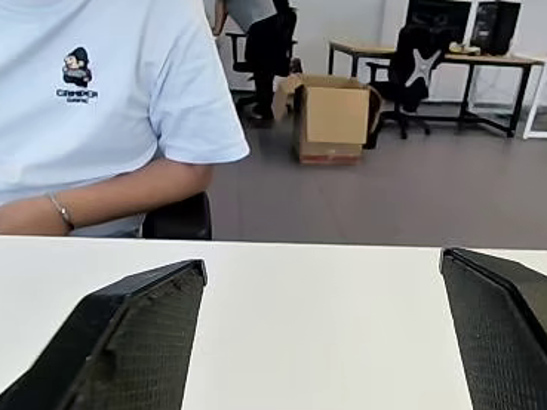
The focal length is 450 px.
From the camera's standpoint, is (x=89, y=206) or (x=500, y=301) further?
(x=89, y=206)

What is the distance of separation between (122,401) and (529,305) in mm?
61

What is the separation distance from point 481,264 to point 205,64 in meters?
0.690

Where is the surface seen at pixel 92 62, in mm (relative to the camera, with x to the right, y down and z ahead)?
(-252, -197, 665)

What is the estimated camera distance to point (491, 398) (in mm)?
70

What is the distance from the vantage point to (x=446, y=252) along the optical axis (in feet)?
0.319

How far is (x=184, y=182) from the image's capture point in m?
0.769

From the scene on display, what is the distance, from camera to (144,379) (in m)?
0.070

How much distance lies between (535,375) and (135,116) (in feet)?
2.326

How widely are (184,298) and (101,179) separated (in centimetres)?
68.8

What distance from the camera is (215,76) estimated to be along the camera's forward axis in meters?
0.732

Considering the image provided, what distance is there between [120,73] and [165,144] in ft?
0.405

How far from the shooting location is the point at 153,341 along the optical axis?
74 millimetres

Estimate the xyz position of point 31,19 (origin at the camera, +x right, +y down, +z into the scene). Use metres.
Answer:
(-0.314, -0.239, 0.629)

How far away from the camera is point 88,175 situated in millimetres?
711

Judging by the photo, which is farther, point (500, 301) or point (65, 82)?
point (65, 82)

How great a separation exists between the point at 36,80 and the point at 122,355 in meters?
0.688

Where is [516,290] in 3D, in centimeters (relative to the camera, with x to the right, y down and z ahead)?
(3.8, 1.3, 6.8)

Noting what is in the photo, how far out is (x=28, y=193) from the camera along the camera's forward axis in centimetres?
69.3

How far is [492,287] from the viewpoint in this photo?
72mm
